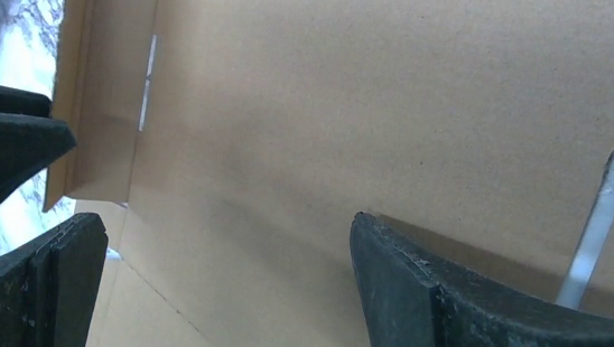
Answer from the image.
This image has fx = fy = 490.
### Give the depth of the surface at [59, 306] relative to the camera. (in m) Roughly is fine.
0.11 m

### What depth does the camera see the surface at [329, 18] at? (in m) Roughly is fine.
0.16 m

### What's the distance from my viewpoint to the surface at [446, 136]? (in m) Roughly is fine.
0.14 m

